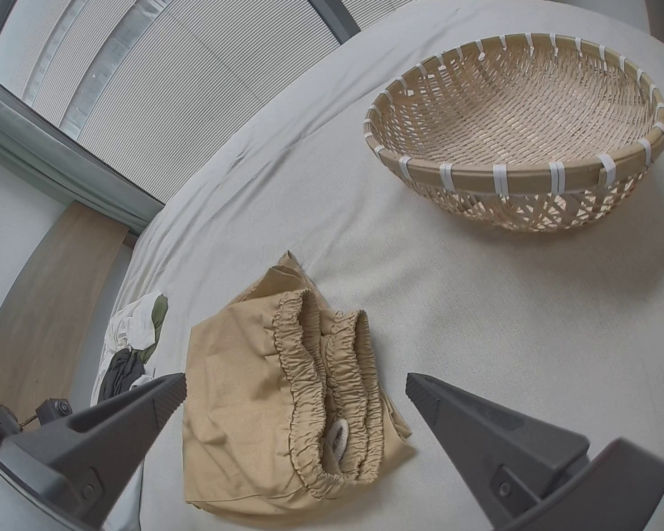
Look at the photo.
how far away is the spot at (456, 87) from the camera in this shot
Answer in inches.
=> 9.4 inches
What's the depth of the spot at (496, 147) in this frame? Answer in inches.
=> 8.3 inches
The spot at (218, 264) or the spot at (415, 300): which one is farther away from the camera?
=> the spot at (218, 264)
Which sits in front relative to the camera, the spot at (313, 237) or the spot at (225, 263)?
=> the spot at (313, 237)
